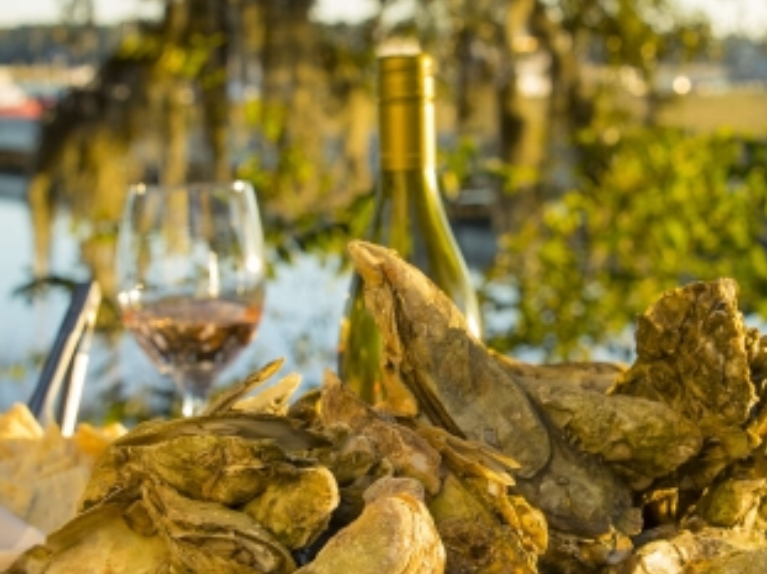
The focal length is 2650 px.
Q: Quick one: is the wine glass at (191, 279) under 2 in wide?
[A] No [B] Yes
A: A
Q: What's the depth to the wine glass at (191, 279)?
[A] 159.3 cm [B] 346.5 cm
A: A
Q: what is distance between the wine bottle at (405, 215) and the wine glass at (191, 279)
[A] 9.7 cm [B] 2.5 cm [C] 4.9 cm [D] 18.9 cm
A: D
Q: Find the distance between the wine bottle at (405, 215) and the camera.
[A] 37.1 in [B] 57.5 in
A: B
